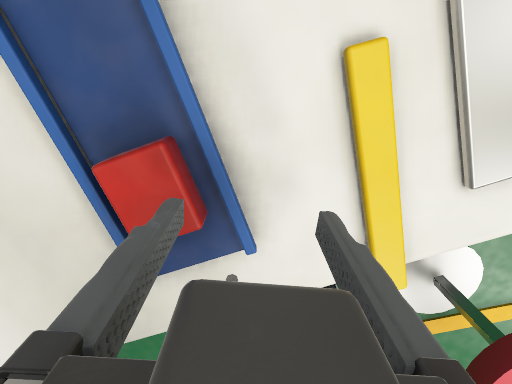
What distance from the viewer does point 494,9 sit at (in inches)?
7.20

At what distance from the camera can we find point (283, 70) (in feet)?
0.668

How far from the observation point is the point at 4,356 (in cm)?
30.0

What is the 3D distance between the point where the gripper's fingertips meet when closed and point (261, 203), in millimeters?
73

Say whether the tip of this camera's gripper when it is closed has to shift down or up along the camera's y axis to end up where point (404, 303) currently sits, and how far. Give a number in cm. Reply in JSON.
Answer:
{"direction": "down", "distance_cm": 2.3}

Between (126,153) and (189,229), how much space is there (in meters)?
0.069

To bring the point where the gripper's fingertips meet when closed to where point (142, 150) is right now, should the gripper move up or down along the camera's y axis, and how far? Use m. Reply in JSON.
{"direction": "up", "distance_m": 0.043}

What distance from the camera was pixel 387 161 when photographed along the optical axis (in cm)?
21.7

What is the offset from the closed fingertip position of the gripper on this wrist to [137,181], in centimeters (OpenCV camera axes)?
(-7.9, -2.3, 2.2)

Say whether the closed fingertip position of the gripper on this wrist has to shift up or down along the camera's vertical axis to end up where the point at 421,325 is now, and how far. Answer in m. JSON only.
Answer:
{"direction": "down", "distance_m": 0.026}

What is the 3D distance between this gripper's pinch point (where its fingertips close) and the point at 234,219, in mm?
58

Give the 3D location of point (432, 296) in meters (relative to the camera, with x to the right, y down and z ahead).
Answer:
(0.752, 0.445, 1.172)

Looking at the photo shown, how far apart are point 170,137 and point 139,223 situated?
0.067m

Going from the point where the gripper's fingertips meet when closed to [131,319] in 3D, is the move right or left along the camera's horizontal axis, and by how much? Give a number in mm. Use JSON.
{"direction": "left", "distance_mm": 39}

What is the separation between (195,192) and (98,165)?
68mm

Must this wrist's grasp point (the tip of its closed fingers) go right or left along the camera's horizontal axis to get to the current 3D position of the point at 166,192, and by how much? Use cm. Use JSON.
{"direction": "left", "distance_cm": 6.0}

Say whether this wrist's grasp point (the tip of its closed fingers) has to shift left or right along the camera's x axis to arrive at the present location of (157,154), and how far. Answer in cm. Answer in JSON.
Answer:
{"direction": "left", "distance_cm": 6.3}

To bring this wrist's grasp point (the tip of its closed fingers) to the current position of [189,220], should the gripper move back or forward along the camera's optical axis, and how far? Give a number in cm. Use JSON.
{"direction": "forward", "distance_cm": 3.3}

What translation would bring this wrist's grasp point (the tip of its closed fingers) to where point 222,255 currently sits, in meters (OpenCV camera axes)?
(-0.027, 0.042, 0.080)

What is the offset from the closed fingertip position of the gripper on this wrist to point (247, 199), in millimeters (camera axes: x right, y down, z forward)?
(-5, -9, 71)
